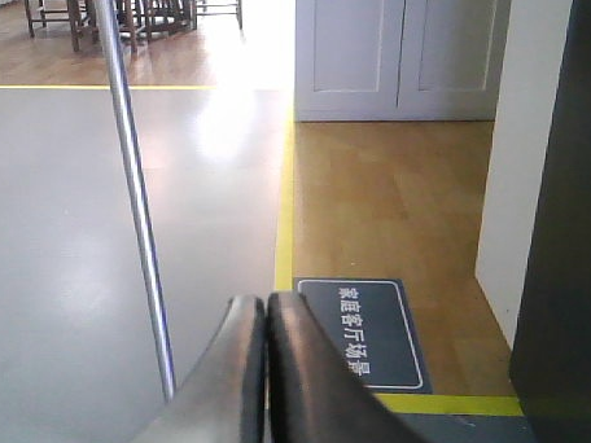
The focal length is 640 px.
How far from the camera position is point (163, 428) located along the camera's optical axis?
76 millimetres

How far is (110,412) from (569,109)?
1.083 metres

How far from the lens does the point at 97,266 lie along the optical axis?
1.874 m

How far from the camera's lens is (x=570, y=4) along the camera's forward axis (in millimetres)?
1176

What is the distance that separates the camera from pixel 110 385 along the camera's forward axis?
4.733 feet

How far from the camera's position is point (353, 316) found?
1654 millimetres

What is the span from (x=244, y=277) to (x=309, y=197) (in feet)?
1.784

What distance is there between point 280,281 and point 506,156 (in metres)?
0.679

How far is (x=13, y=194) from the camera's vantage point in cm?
230.8

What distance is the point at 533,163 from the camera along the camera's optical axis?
1.390 meters

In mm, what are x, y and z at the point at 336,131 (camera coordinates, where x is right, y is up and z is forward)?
(183, 403, 2829)

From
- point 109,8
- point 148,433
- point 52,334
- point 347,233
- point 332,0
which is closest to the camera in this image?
point 148,433

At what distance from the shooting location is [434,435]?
4.324ft

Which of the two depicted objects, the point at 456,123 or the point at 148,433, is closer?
the point at 148,433

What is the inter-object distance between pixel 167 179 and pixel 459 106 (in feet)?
4.576

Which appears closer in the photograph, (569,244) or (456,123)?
(569,244)

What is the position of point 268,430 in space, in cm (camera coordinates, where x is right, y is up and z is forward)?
(-0.5, -3.7, 11.7)

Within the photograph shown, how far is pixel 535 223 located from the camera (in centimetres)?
127.1

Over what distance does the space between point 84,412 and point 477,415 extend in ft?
2.702

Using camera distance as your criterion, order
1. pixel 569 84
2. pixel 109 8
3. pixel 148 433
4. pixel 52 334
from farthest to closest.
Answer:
pixel 52 334
pixel 569 84
pixel 109 8
pixel 148 433

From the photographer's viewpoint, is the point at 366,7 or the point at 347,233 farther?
the point at 366,7

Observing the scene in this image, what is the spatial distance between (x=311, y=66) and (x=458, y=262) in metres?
1.316

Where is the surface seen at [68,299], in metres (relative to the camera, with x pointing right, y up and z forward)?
(-0.621, -0.214, 1.731)
